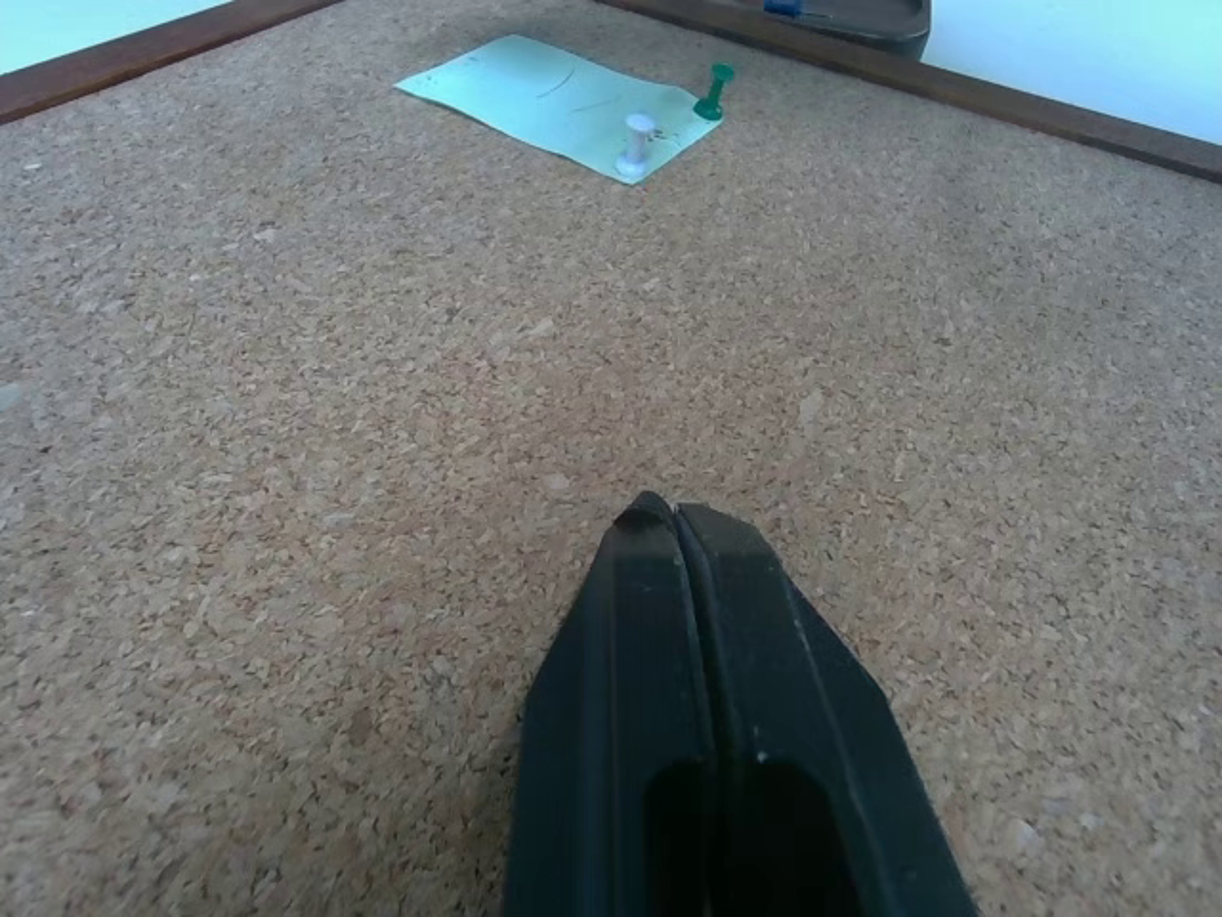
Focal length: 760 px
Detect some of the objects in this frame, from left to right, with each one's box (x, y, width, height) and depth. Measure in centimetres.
- light green paper: [397, 36, 321, 149], 19.5 cm
- white push pin: [617, 113, 40, 65], 17.5 cm
- green push pin: [693, 63, 42, 57], 19.3 cm

